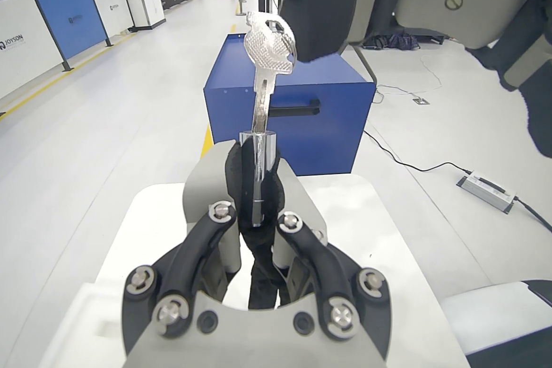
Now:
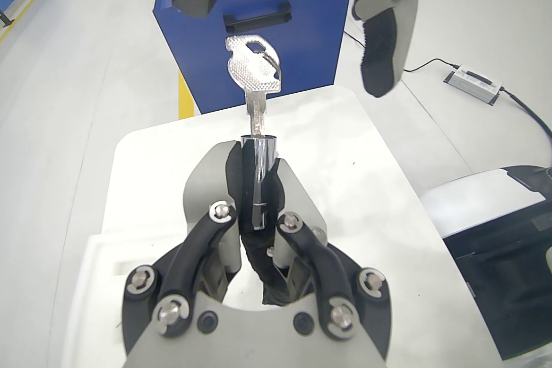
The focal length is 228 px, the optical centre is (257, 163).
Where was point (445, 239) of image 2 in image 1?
[467, 356]
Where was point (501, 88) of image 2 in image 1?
[515, 198]
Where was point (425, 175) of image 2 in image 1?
[441, 280]
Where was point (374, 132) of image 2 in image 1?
[391, 225]
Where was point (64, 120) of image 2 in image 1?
[88, 161]
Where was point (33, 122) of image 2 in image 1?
[60, 156]
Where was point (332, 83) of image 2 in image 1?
[349, 171]
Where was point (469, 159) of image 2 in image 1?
[487, 268]
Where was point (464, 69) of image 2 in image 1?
[477, 175]
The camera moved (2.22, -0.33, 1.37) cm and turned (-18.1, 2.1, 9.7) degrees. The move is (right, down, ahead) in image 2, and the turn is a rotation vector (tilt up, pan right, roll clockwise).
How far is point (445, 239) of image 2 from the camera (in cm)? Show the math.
Match in image 1: (467, 356)
Lens distortion: too large to triangulate
Depth ≈ 58.5 cm
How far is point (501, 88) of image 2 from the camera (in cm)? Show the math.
Match in image 1: (515, 198)
Lens distortion: too large to triangulate
Depth ≈ 119.3 cm
